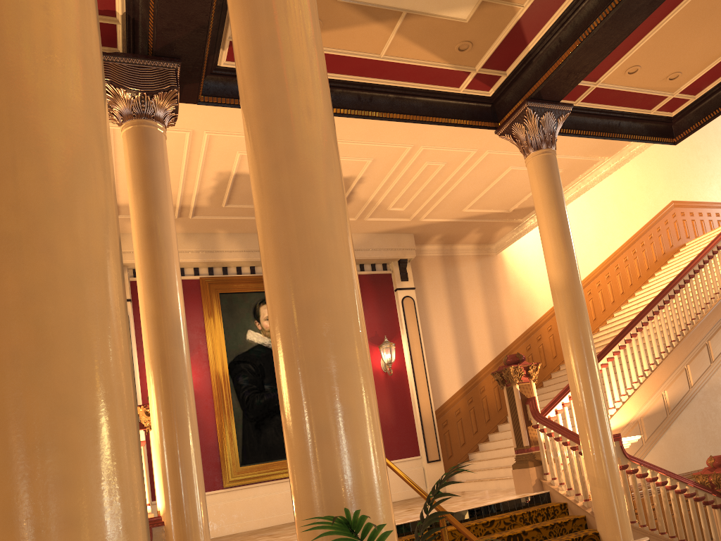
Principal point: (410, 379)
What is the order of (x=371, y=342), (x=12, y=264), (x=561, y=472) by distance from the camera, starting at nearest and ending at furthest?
(x=12, y=264)
(x=561, y=472)
(x=371, y=342)

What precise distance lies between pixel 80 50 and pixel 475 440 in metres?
11.0

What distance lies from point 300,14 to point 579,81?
5225 millimetres

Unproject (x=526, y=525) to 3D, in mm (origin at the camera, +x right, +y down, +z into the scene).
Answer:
(1350, 1649, 6906)

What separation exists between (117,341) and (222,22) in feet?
17.2

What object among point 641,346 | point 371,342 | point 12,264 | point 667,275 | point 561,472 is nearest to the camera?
point 12,264

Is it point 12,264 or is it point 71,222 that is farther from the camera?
point 71,222

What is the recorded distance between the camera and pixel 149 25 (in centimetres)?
492

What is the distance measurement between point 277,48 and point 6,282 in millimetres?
1630

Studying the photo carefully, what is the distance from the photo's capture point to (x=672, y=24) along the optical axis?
21.1 feet

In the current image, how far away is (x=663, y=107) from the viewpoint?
8.13 meters

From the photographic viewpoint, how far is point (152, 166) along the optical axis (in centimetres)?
517

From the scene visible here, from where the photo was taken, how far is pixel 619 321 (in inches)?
513

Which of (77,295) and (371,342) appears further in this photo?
(371,342)

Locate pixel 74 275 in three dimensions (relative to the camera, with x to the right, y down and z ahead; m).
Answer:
(-0.59, -0.19, 1.08)

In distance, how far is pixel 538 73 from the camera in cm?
660

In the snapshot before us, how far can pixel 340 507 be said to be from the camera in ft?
6.64

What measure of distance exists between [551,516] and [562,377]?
18.1 ft

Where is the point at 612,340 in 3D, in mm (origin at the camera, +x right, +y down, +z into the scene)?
(2885, -553, 8672)

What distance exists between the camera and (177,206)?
8748mm

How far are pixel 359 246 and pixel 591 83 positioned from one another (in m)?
4.87

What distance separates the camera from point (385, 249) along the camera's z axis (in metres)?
11.1
